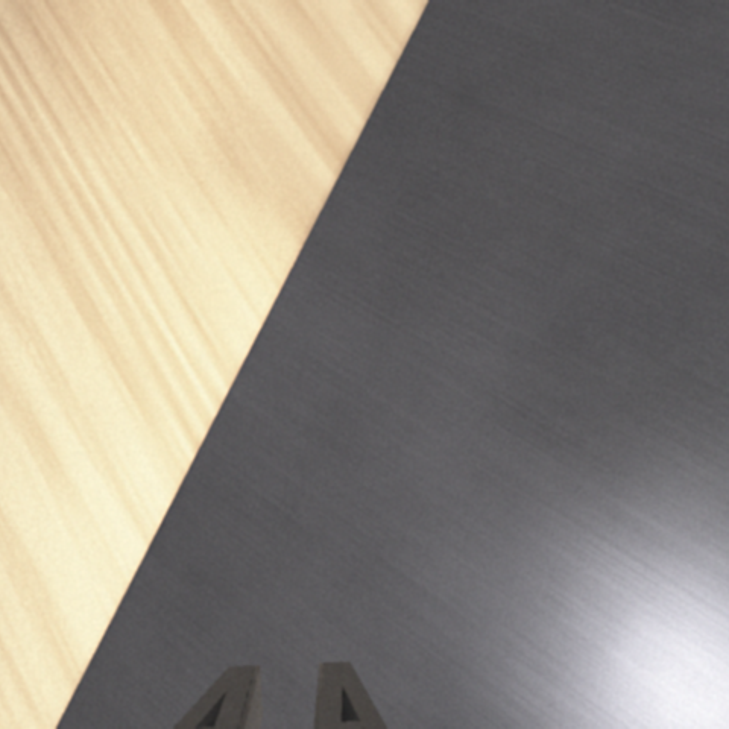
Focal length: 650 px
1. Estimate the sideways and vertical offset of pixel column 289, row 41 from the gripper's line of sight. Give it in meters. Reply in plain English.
Correction is 0.012m left and 0.131m up.
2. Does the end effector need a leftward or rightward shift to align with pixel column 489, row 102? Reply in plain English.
Pixel column 489, row 102? right.
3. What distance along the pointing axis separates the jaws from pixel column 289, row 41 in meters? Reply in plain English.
It's 0.142m.
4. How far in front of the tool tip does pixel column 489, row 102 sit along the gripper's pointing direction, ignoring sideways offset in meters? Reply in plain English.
Still 0.114m.
